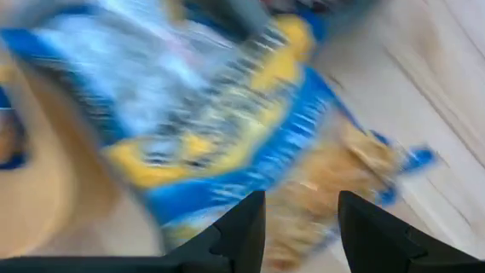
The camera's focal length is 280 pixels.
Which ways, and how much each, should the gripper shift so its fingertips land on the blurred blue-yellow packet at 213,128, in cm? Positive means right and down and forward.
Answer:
-4.4, -1.8, 4.3
